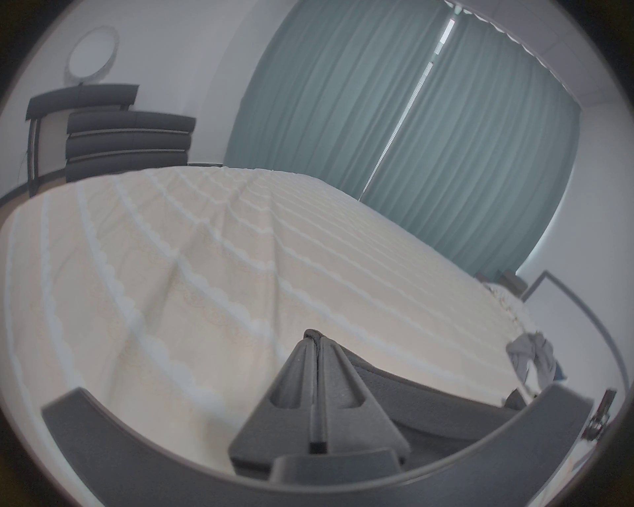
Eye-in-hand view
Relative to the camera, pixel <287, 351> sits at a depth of 0.145 metres.
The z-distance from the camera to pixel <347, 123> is 1.224 metres.
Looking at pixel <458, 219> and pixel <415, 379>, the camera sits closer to pixel <415, 379>.
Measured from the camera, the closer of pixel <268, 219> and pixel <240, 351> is pixel <240, 351>.
